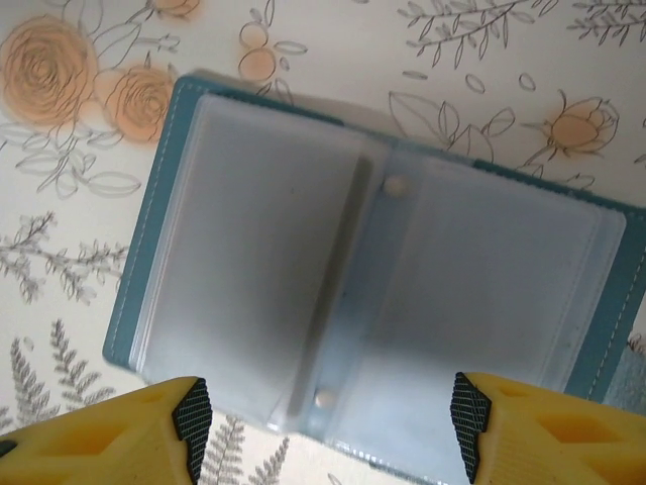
<question>how far do my fingers have to go to hit the opened card holder at pixel [262, 253], each way
A: left 0.8 in, up 0.7 in and forward 1.5 in
B: right 0.8 in, up 0.7 in and forward 1.5 in</question>
<answer>A</answer>
